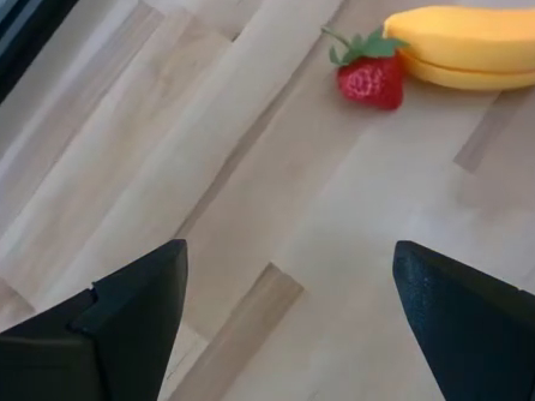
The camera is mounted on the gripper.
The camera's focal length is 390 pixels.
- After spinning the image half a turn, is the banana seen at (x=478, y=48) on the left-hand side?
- Yes.
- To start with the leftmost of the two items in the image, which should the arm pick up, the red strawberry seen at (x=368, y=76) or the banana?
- The red strawberry.
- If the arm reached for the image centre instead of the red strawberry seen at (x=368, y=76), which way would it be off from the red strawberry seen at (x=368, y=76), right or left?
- Left.
